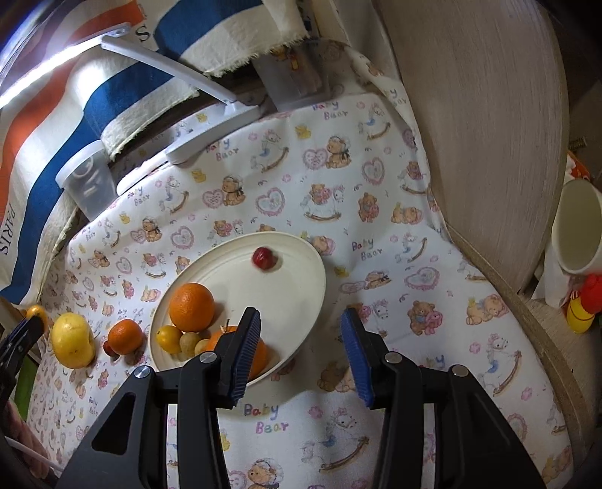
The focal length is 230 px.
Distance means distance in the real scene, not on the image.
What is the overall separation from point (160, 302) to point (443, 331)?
28.8 centimetres

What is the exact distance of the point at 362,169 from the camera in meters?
0.24

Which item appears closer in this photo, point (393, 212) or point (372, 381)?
point (372, 381)

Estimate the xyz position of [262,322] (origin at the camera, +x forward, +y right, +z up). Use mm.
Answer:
(200, -34, -62)

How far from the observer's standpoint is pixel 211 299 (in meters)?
0.21

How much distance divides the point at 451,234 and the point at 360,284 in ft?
0.42

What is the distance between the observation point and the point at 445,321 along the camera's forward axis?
156 millimetres

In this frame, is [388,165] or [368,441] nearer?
[368,441]

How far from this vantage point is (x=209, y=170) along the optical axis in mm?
243

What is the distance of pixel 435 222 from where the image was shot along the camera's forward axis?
23.5 cm

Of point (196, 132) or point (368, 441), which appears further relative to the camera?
point (196, 132)

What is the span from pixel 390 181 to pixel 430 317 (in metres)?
0.17

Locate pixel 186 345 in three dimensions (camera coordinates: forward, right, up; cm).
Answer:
(17.7, -10.2, -8.2)

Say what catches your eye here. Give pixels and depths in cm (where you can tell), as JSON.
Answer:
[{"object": "wooden panel", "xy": [489, 132]}, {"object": "yellow pear-like fruit", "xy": [72, 340]}, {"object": "tiny red fruit", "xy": [109, 348]}, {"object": "small dark red fruit", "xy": [263, 258], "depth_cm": 24.2}, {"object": "small yellow fruit", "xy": [169, 339], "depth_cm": 18.1}, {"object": "cream plate", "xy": [301, 263], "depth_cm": 22.7}]

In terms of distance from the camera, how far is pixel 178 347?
0.600ft

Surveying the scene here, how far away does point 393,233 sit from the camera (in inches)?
10.49

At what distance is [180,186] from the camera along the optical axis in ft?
0.81

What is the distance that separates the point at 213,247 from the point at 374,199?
21.4 cm
